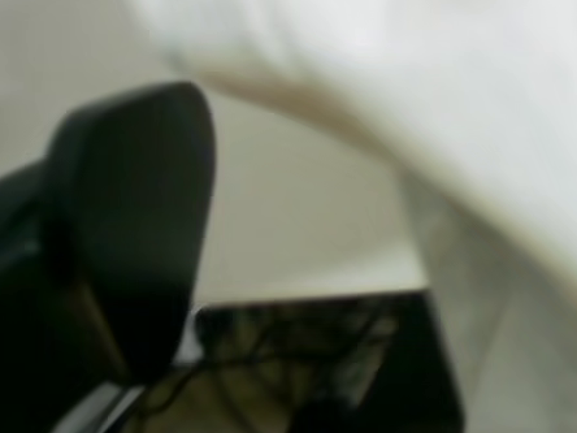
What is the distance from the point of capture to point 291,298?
8.34 inches

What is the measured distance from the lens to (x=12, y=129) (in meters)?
0.23

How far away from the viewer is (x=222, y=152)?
0.658 ft

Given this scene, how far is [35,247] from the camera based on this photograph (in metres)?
0.08

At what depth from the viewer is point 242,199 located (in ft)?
0.67

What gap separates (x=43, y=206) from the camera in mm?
81

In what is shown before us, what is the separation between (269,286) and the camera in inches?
8.38

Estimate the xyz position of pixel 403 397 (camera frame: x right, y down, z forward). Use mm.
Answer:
(99, 154, 607)

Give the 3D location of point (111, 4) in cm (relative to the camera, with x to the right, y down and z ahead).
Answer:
(-4.5, -5.6, 19.8)

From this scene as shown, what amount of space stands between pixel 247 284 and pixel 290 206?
3.1 centimetres

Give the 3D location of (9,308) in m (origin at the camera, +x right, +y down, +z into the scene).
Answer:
(-0.026, 0.009, 0.077)

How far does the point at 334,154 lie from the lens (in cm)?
18.5

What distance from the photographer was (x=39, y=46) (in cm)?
21.4

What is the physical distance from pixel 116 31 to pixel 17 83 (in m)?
0.04

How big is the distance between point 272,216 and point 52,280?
12.4cm

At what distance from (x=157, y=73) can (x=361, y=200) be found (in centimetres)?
6.4
